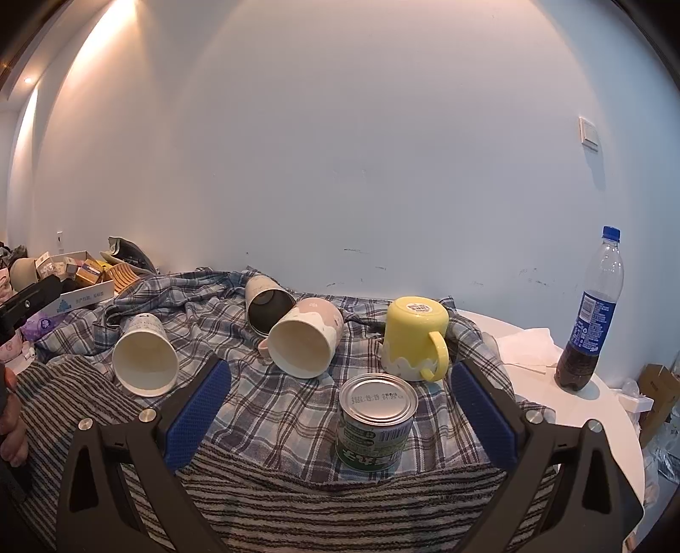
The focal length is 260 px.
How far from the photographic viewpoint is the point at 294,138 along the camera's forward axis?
533 millimetres

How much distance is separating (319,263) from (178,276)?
339 mm

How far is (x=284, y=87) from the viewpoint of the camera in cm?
49.2

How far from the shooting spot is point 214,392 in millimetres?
86

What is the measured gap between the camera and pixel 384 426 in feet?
0.55

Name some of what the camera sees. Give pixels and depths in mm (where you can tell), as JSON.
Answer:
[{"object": "tin can", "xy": [376, 419], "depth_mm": 174}, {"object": "pink mug", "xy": [306, 340], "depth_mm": 305}, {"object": "white table", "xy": [595, 404]}, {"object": "cola bottle", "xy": [589, 315]}, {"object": "yellow mug", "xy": [415, 338], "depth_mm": 304}]

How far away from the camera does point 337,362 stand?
1.177 ft

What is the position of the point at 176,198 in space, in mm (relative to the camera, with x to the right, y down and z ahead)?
(-454, -242, 603)

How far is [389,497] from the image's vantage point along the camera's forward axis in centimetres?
13.1

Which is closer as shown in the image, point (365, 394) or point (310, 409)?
point (365, 394)

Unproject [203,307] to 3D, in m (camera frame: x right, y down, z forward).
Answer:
(-0.287, 0.049, 0.500)

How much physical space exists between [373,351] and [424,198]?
363 millimetres

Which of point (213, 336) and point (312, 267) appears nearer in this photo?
point (213, 336)

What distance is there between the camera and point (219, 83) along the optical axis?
49.4 cm

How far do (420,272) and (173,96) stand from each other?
87.4 centimetres

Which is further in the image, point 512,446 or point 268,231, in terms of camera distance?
point 268,231

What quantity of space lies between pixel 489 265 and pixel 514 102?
1.467ft

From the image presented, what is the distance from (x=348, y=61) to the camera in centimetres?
45.5
